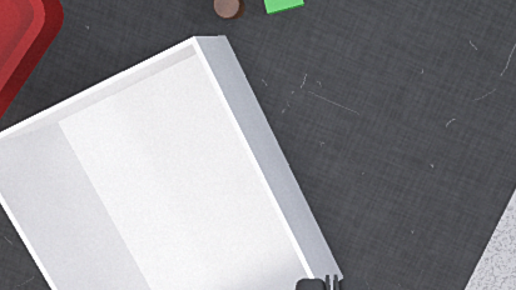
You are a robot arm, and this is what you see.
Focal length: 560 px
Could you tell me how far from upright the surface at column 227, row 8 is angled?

90°

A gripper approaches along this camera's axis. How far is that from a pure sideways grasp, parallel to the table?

77°

